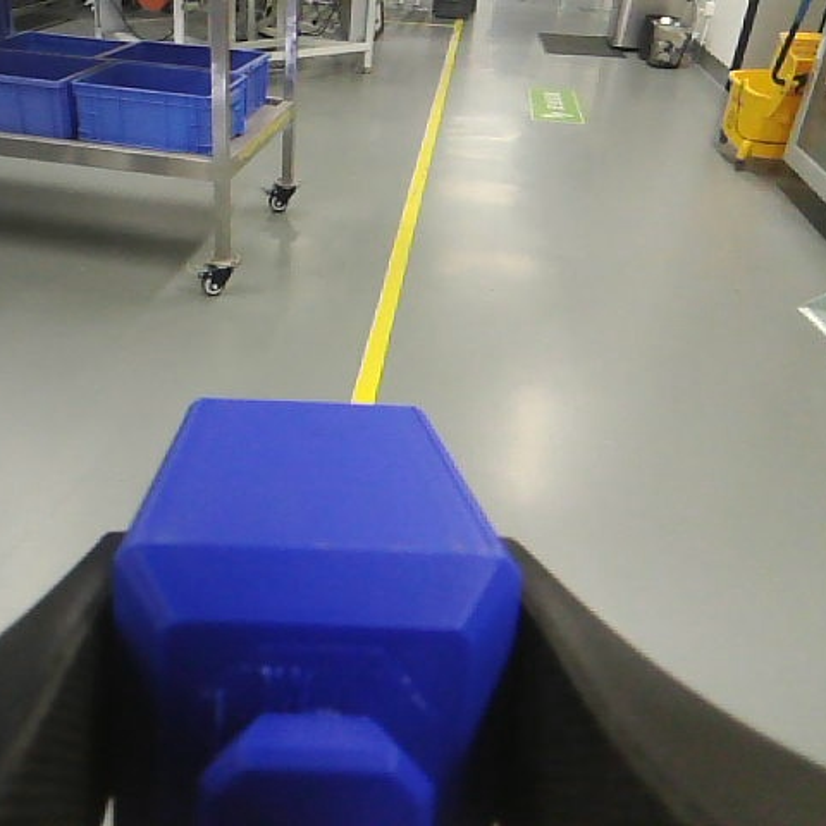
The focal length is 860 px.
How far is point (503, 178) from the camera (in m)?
3.469
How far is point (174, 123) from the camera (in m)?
2.292
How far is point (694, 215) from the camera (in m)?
3.164
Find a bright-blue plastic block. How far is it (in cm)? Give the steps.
Position in the image: (298, 770)
Edge pixels: (209, 769), (417, 769)
Size in the image = 417 − 209 = 208 px
Actual size ≈ 2.0 cm
Depth = focal length × actual size / size in the image = 860 × 2.0 / 208 = 8.3 cm
